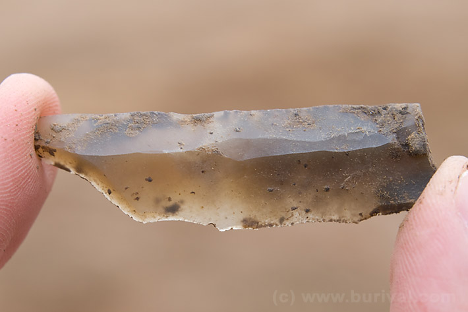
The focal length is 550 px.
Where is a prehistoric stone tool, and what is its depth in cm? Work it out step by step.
Position in the image: (249, 163)
Edge pixels: (38, 154), (434, 167)
Apparent size = sqrt((434 - 38)^2 + (167 - 154)^2) = 396 px
Real size: about 5.5 cm
Distance = focal length * real size / apparent size = 550 * 5.5 / 396 = 7.6 cm
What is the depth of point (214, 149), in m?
0.08
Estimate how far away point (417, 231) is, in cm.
7.2
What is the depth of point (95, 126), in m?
0.08
